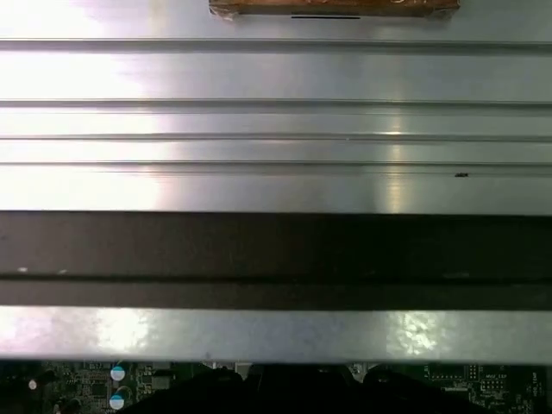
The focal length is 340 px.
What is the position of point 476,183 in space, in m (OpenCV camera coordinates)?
(0.132, -0.018, 0.221)

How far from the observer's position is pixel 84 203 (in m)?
0.22

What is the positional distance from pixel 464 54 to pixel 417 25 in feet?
0.12

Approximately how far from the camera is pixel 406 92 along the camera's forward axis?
219mm

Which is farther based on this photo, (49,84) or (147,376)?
(49,84)

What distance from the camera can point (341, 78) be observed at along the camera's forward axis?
8.61 inches

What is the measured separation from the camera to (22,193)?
216mm

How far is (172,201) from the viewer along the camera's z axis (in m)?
0.22

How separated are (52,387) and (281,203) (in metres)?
0.17

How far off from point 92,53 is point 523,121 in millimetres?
282

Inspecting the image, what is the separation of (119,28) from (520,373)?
0.32 meters

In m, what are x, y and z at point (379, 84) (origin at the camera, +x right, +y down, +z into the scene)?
(0.068, -0.081, 0.219)

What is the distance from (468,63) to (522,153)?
0.07 m

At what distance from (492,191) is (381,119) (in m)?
0.09

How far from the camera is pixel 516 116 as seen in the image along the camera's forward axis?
0.722 ft

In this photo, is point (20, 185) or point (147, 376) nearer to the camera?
point (147, 376)

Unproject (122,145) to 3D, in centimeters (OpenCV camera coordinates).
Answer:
(-9.8, -4.2, 22.0)

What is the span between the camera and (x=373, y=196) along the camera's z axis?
0.22 meters

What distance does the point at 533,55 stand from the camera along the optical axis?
0.22 meters

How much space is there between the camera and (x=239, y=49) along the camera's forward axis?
0.22m
